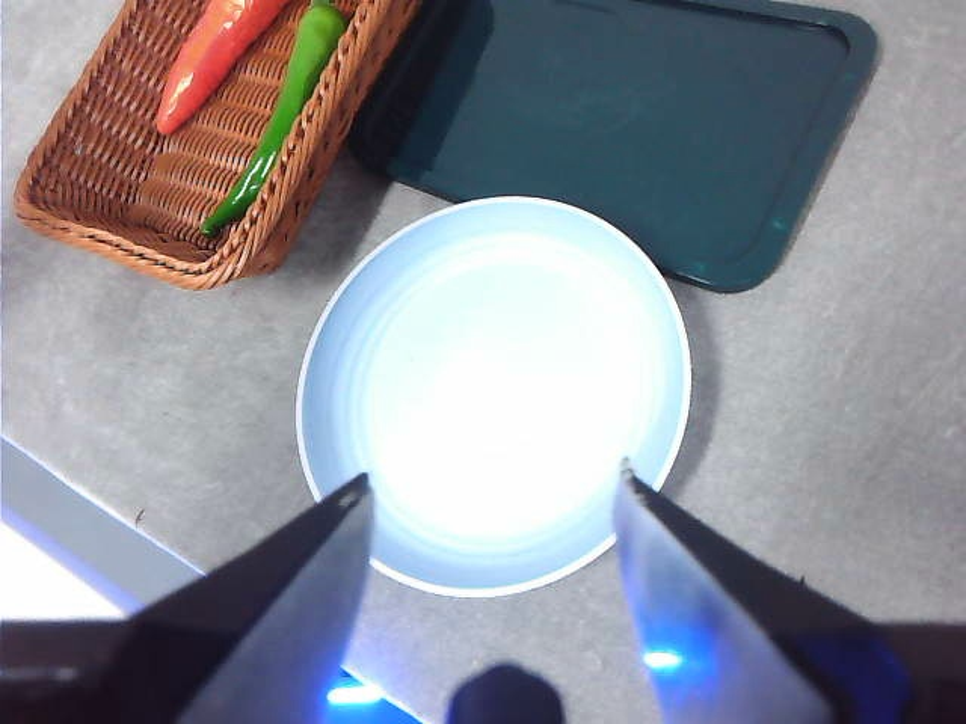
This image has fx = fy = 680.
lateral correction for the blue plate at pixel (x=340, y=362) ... left
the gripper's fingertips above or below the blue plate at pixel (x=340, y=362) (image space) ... below
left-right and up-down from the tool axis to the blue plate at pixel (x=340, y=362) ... 9 centimeters to the left, then 7 centimeters down
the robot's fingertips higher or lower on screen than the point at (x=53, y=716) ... higher
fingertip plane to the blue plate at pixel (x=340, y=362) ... 24 centimeters
